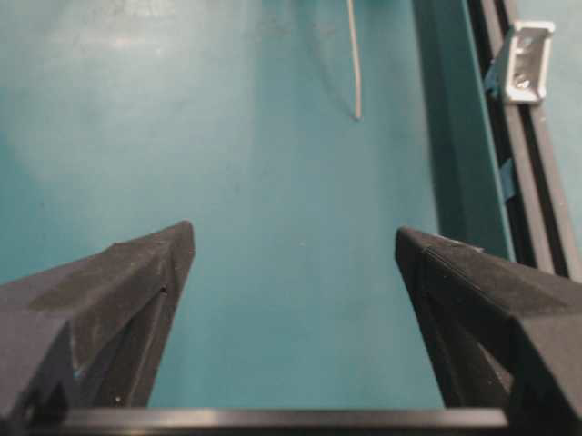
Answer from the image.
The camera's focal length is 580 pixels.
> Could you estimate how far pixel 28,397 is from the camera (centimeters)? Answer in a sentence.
Seen from the camera, pixel 28,397 lies at a depth of 8.6 cm.
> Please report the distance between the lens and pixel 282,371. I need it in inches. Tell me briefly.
The camera sees pixel 282,371 at a depth of 9.8 in.
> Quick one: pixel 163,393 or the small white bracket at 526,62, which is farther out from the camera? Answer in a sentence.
Measured from the camera, the farther of the small white bracket at 526,62 and pixel 163,393 is the small white bracket at 526,62.
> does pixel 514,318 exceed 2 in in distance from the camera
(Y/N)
Y
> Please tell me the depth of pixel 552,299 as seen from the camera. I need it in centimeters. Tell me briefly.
Pixel 552,299 is at a depth of 10.1 cm.
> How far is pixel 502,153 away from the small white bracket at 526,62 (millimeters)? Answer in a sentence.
A string stretched from pixel 502,153 to the small white bracket at 526,62 would measure 49 mm.
